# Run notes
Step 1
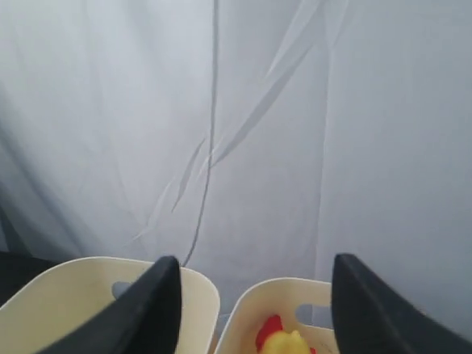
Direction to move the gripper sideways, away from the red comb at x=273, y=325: left.
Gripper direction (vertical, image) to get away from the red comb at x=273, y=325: up.
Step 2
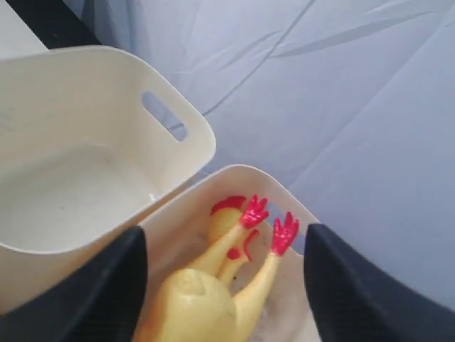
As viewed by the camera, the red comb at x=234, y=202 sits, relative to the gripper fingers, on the right.
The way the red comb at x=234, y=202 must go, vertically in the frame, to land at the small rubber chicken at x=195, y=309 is down.
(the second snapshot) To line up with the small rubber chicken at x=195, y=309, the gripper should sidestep left.
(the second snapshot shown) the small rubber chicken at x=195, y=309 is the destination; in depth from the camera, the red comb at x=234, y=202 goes closer
